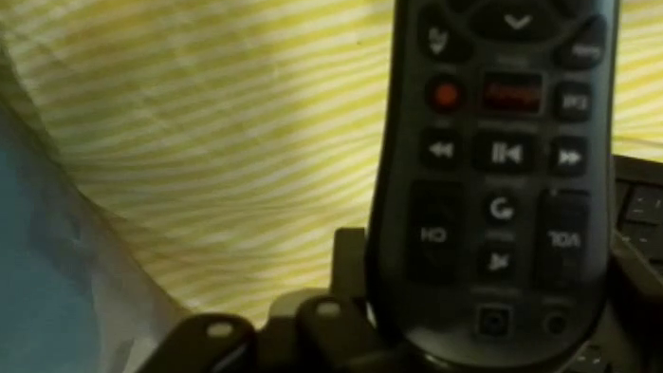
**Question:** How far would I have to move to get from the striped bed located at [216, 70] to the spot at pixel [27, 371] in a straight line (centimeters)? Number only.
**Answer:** 16.9

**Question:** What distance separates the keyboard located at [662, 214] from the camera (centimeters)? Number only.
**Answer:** 31.3

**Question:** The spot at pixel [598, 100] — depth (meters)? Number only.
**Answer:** 0.134

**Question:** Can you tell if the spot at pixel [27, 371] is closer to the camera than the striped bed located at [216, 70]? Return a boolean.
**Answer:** False

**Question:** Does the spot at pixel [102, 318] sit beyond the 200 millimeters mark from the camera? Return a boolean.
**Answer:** True

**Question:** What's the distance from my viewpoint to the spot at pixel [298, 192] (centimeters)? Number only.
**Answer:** 30.9

